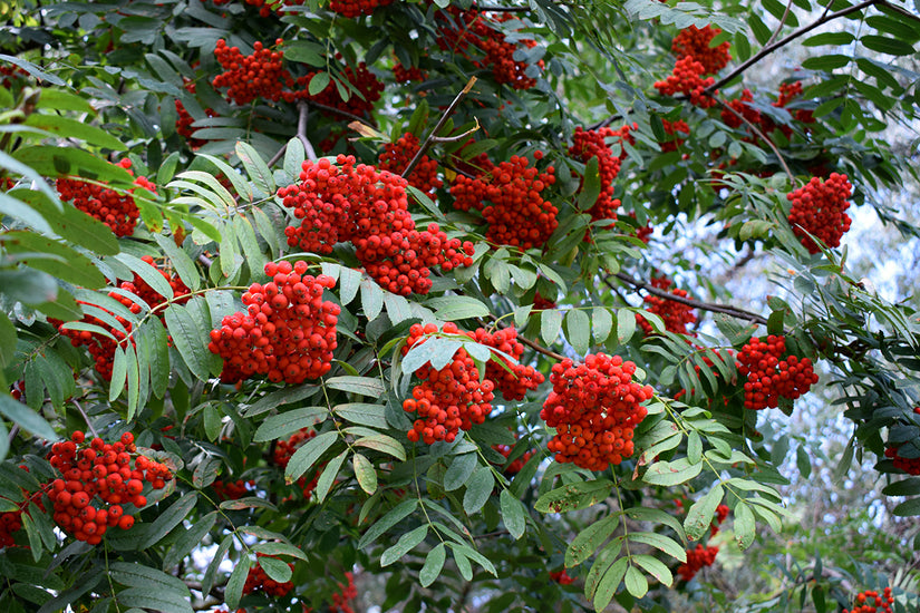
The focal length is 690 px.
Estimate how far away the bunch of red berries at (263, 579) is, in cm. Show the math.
Edges: (243, 585), (294, 585)
Real size ≈ 21.3 cm
Apparent size = 294 − 243 = 51 px
Depth = focal length × real size / apparent size = 690 × 21.3 / 51 = 288.2 cm
